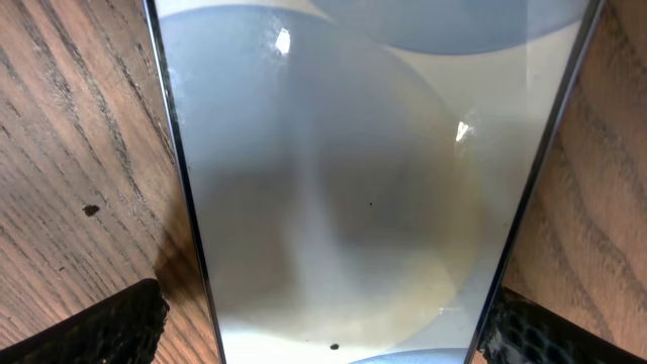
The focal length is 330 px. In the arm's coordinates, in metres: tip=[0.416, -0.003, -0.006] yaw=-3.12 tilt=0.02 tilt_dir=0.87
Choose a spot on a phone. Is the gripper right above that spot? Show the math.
Phone: at (365, 111)
Where the gripper would land: (321, 298)
Offset right in the picture ≈ 0.009 m
Offset up in the picture ≈ 0.055 m
Picture right, in the arm's axes = (cos(yaw), sin(yaw)) = (cos(-3.12), sin(-3.12)) = (-1.000, -0.022)
Picture up, in the arm's axes = (-sin(yaw), cos(yaw)) = (0.022, -1.000)
Move = offset right × picture right + offset up × picture up = 0.009 × (-1.000, -0.022) + 0.055 × (0.022, -1.000) = (-0.008, -0.055) m
Target = tip + move = (0.416, -0.003) + (-0.008, -0.055) = (0.408, -0.058) m
Distance to move = √((-0.008)² + (-0.055)²) = 0.056 m
Lined up (within 0.02 m)? 0.056 ≥ 0.02, so no
